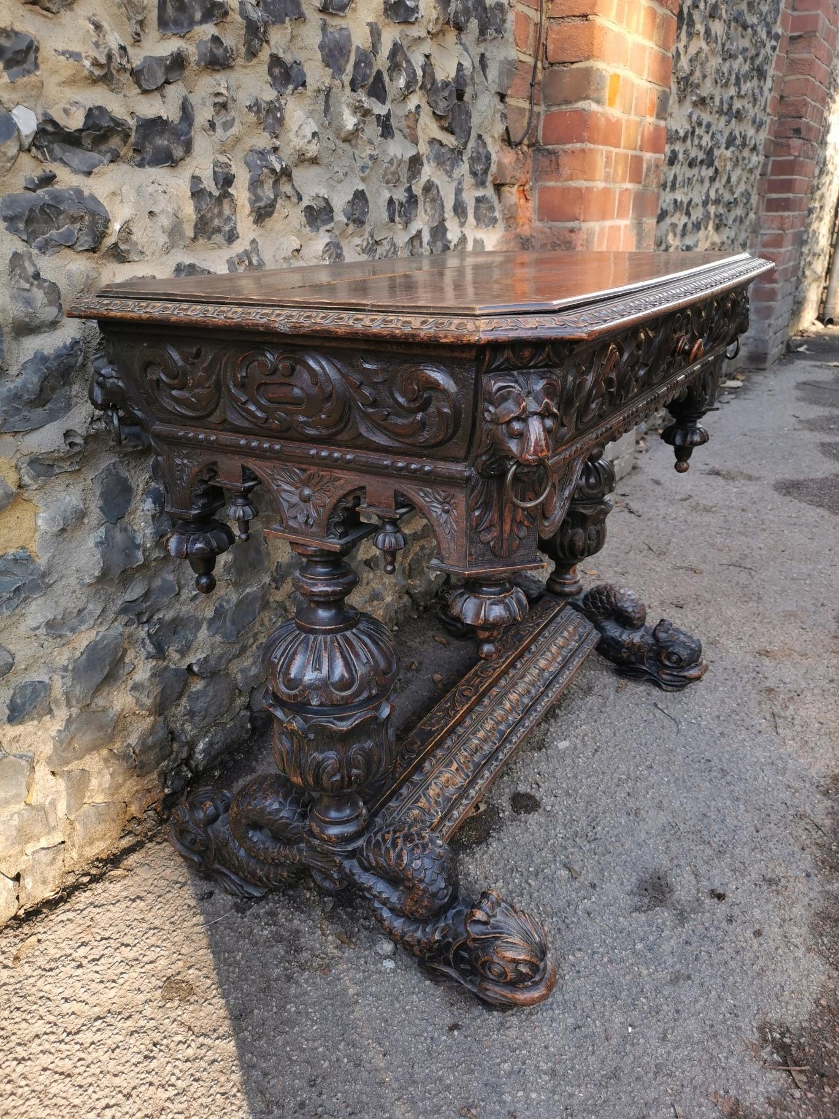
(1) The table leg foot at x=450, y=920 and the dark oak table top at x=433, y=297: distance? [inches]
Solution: They're about 33.5 inches apart.
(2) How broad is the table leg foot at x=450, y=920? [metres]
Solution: Looks like 0.132 metres.
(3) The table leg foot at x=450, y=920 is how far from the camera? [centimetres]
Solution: About 147.0 centimetres from the camera.
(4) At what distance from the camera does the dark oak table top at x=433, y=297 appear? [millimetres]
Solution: The camera is 1194 millimetres from the dark oak table top at x=433, y=297.
